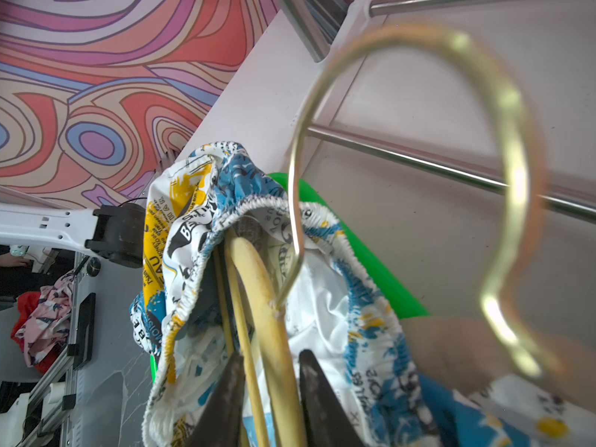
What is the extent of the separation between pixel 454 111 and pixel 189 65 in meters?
0.537

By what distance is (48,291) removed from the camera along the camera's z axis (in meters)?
0.889

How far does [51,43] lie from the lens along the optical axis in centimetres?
40.6

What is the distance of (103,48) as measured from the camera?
449mm

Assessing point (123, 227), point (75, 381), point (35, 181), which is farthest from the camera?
point (75, 381)

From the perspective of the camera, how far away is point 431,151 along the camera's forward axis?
0.891ft

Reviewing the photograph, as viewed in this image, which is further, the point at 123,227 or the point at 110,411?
the point at 110,411

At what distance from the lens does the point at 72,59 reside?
0.433m

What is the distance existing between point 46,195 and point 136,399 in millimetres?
509

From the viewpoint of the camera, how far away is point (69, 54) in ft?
1.403

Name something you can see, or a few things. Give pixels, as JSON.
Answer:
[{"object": "brass hook", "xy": [508, 154]}]

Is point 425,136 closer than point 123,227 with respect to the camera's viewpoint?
Yes

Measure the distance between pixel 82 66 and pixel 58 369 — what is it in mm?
722

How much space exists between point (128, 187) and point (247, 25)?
1.598 ft

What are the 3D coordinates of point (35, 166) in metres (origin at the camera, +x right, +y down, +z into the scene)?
(-0.601, -0.122, 0.504)

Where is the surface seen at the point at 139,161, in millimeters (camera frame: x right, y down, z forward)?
(-420, -153, 612)

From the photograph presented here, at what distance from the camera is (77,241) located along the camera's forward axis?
12.92 inches

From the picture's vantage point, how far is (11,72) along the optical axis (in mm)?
399
